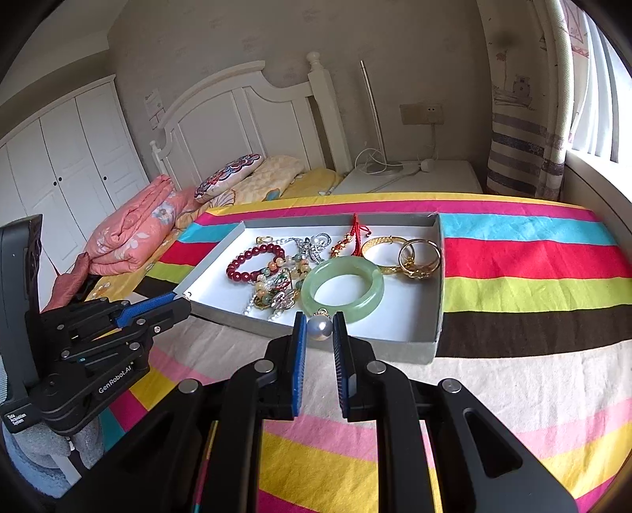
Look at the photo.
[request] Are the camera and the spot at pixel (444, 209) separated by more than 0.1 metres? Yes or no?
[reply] Yes.
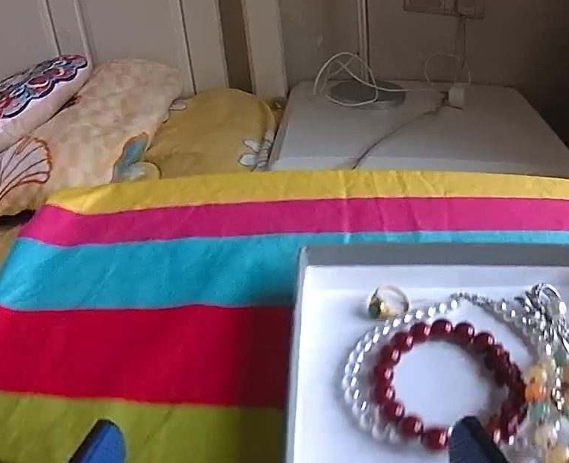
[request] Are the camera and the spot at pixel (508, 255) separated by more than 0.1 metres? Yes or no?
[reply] Yes.
